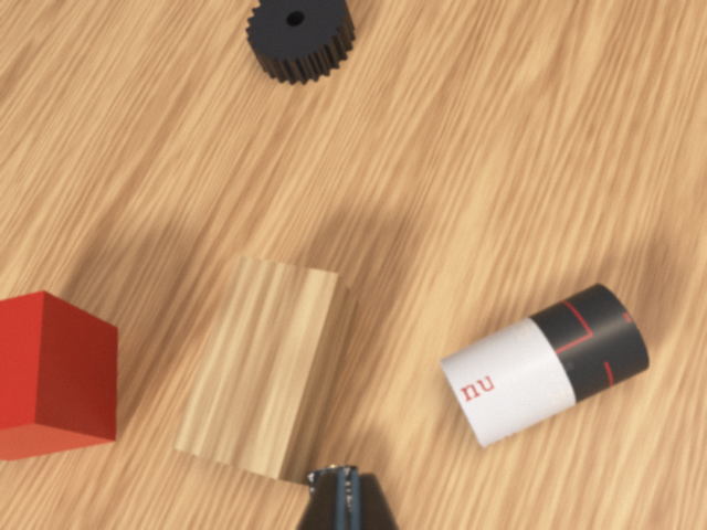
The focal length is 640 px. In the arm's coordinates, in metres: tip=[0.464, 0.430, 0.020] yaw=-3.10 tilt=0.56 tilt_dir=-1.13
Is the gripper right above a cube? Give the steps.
Cube: at (54, 377)
Going straight down, the gripper lands at: (425, 508)
Error right in the image ≈ -0.129 m
Error up in the image ≈ 0.043 m
Image right, in the arm's axes = (cos(yaw), sin(yaw)) = (cos(-3.10), sin(-3.10)) = (-0.999, -0.042)
Image up, in the arm's axes = (-sin(yaw), cos(yaw)) = (0.042, -0.999)
Move = error right × image right + error up × image up = -0.129 × (-0.999, -0.042) + 0.043 × (0.042, -0.999) = (0.131, -0.038) m
New position = tip + move = (0.464, 0.430) + (0.131, -0.038) = (0.595, 0.392) m
Length of the move = √(0.131² + (-0.038)²) = 0.136 m
Lined up (within 0.02 m)? 0.136 ≥ 0.02, so no
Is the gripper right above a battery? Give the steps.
Battery: at (546, 363)
Going straight down, the gripper lands at: (425, 508)
Error right in the image ≈ 0.045 m
Error up in the image ≈ 0.043 m
Image right, in the arm's axes = (cos(yaw), sin(yaw)) = (cos(-3.10), sin(-3.10)) = (-0.999, -0.042)
Image up, in the arm's axes = (-sin(yaw), cos(yaw)) = (0.042, -0.999)
Move = error right × image right + error up × image up = 0.045 × (-0.999, -0.042) + 0.043 × (0.042, -0.999) = (-0.043, -0.045) m
New position = tip + move = (0.464, 0.430) + (-0.043, -0.045) = (0.421, 0.385) m
Length of the move = √((-0.043)² + (-0.045)²) = 0.062 m
Lined up (within 0.02 m)? 0.062 ≥ 0.02, so no
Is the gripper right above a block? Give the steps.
Block: at (270, 370)
Going straight down, the gripper lands at: (425, 508)
Error right in the image ≈ -0.047 m
Error up in the image ≈ 0.043 m
Image right, in the arm's axes = (cos(yaw), sin(yaw)) = (cos(-3.10), sin(-3.10)) = (-0.999, -0.042)
Image up, in the arm's axes = (-sin(yaw), cos(yaw)) = (0.042, -0.999)
Move = error right × image right + error up × image up = -0.047 × (-0.999, -0.042) + 0.043 × (0.042, -0.999) = (0.049, -0.041) m
New position = tip + move = (0.464, 0.430) + (0.049, -0.041) = (0.513, 0.389) m
Length of the move = √(0.049² + (-0.041)²) = 0.064 m
Lined up (within 0.02 m)? 0.064 ≥ 0.02, so no
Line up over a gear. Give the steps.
Gear: at (301, 38)
Going straight down, the gripper lands at: (425, 508)
Error right in the image ≈ -0.051 m
Error up in the image ≈ 0.205 m
Image right, in the arm's axes = (cos(yaw), sin(yaw)) = (cos(-3.10), sin(-3.10)) = (-0.999, -0.042)
Image up, in the arm's axes = (-sin(yaw), cos(yaw)) = (0.042, -0.999)
Move = error right × image right + error up × image up = -0.051 × (-0.999, -0.042) + 0.205 × (0.042, -0.999) = (0.060, -0.203) m
New position = tip + move = (0.464, 0.430) + (0.060, -0.203) = (0.524, 0.227) m
Length of the move = √(0.060² + (-0.203)²) = 0.212 m
Lined up already (within 0.02 m)? 0.212 ≥ 0.02, so no
